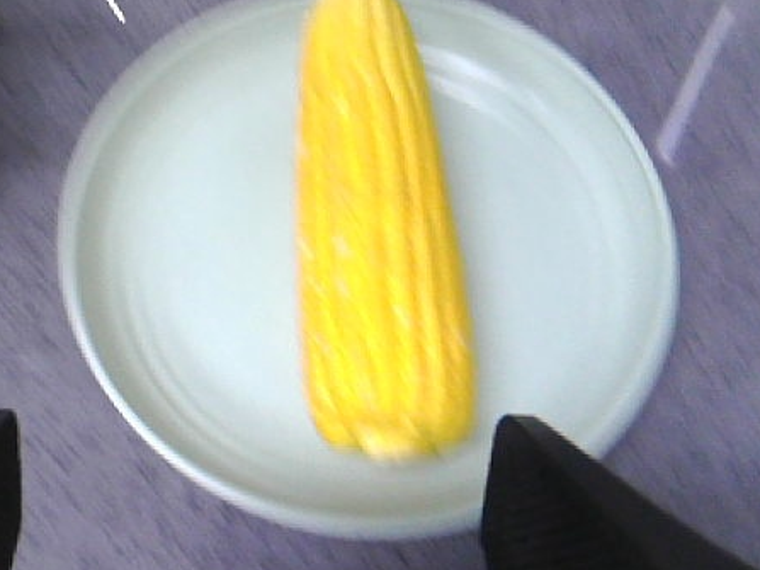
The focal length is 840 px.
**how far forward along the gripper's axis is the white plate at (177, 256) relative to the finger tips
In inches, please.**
6.9 in forward.

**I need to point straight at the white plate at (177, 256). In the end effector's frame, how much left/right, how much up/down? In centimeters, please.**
You'd move 2.8 cm left and 3.2 cm down.

